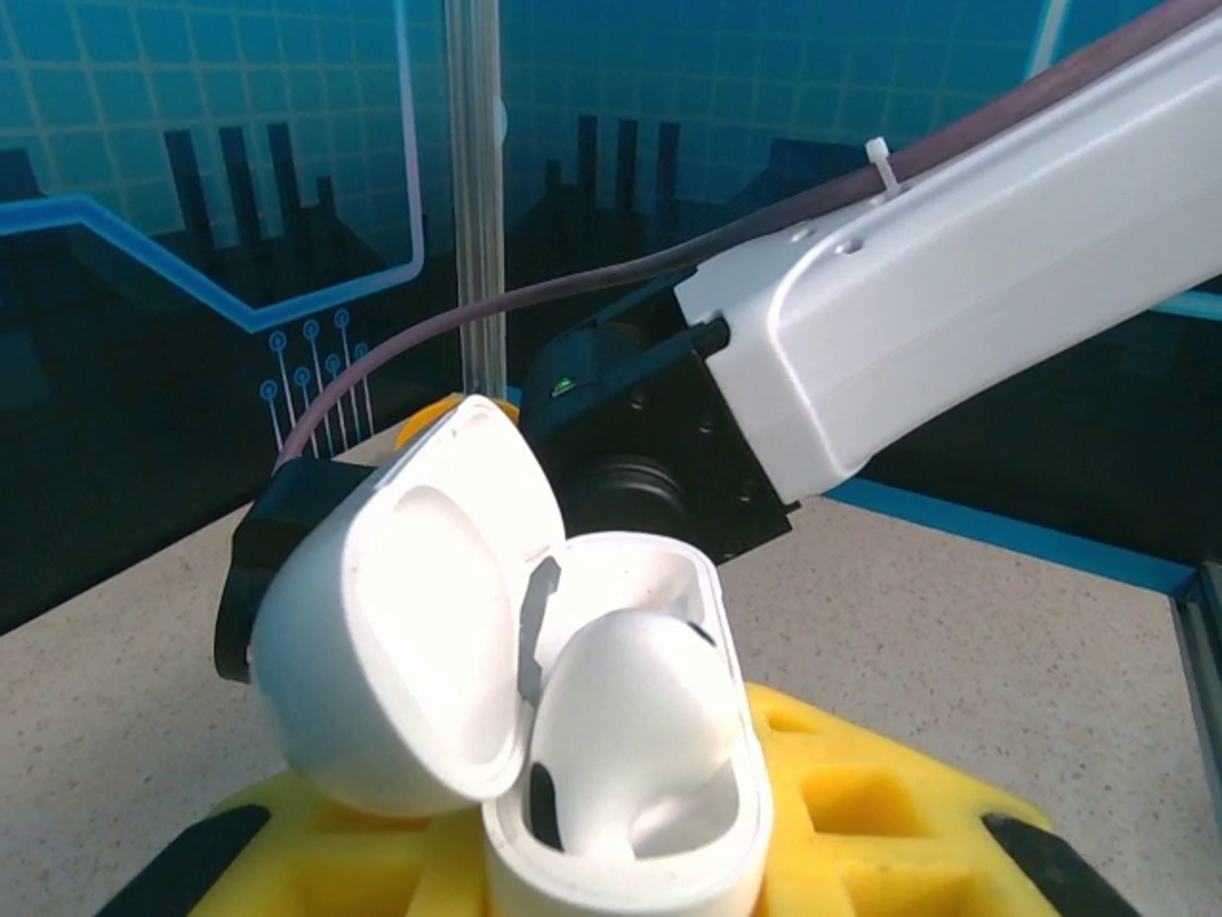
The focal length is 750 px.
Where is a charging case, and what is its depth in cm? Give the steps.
Pixel: (413, 625)
Opposite edges: (315, 531), (765, 855)
Apparent size = √((765 - 315)² + (855 - 531)²) = 555 px
Physical size ≈ 4.5 cm
Depth = focal length × physical size / apparent size = 750 × 4.5 / 555 = 6.1 cm
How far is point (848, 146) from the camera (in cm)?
62.0
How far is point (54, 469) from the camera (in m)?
0.501
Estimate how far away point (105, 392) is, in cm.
52.0
